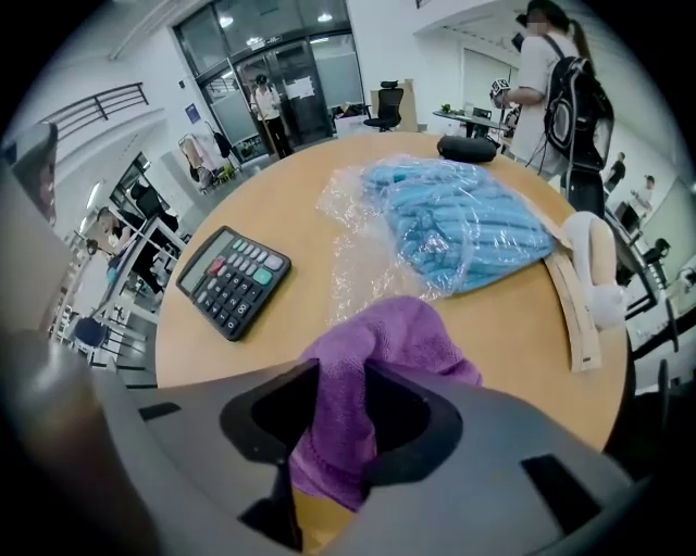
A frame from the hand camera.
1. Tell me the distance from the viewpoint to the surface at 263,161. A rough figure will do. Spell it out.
Three hundred twenty centimetres
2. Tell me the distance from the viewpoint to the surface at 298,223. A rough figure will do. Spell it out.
Twenty-four centimetres
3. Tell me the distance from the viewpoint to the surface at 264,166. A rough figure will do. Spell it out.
Two hundred ninety-three centimetres
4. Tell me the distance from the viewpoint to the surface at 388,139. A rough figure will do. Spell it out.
Forty-two centimetres
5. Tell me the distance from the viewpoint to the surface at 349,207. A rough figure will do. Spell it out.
Twenty-three centimetres
